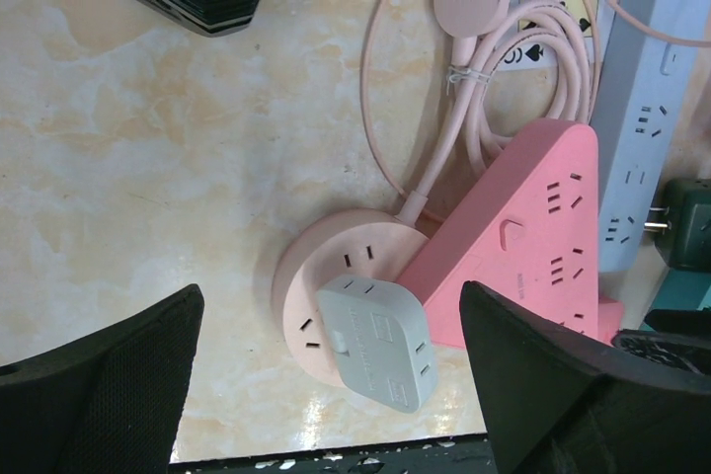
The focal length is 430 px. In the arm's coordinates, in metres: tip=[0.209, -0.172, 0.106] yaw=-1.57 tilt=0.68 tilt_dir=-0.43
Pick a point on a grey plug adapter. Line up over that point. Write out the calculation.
Grey plug adapter: at (375, 341)
Going straight down, the gripper lands at: (278, 229)
Gap right in the picture ≈ 0.030 m
Gap up in the picture ≈ -0.039 m
Picture right, in the arm's axes = (cos(yaw), sin(yaw)) = (cos(-1.57), sin(-1.57)) = (0.001, -1.000)
Picture up, in the arm's axes = (-sin(yaw), cos(yaw)) = (1.000, 0.001)
Move = gap right * picture right + gap up * picture up = 0.030 * (0.001, -1.000) + (-0.039) * (1.000, 0.001) = (-0.039, -0.030) m
New position = tip + move = (0.209, -0.172) + (-0.039, -0.030) = (0.170, -0.202) m
Length of the move = sqrt((-0.039)^2 + (-0.030)^2) = 0.049 m
Lined up to begin with (within 0.02 m)? 0.049 >= 0.02, so no
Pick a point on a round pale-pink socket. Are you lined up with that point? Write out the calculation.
Round pale-pink socket: at (308, 281)
Going straight down, the gripper lands at: (278, 229)
Gap right in the picture ≈ 0.009 m
Gap up in the picture ≈ -0.022 m
Picture right, in the arm's axes = (cos(yaw), sin(yaw)) = (cos(-1.57), sin(-1.57)) = (0.001, -1.000)
Picture up, in the arm's axes = (-sin(yaw), cos(yaw)) = (1.000, 0.001)
Move = gap right * picture right + gap up * picture up = 0.009 * (0.001, -1.000) + (-0.022) * (1.000, 0.001) = (-0.022, -0.009) m
New position = tip + move = (0.209, -0.172) + (-0.022, -0.009) = (0.187, -0.181) m
Length of the move = sqrt((-0.022)^2 + (-0.009)^2) = 0.024 m
Lined up (within 0.02 m)? 0.024 >= 0.02, so no
